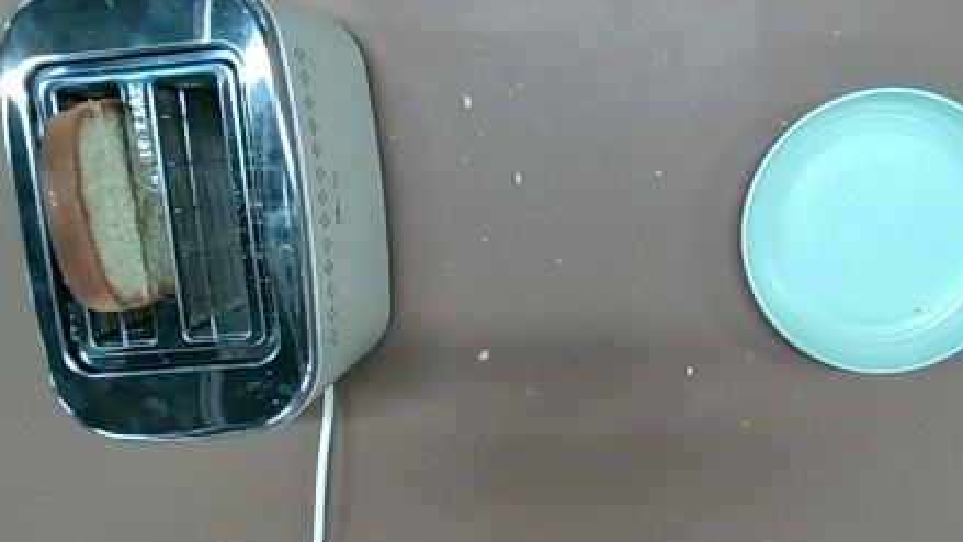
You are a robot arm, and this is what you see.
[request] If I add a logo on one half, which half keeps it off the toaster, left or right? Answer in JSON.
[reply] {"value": "right"}
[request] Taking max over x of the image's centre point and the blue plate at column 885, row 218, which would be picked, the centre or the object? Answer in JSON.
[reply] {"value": "the object"}
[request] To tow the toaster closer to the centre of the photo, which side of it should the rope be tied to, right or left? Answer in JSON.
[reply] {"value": "right"}
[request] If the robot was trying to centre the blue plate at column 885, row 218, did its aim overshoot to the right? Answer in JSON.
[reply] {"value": "no"}
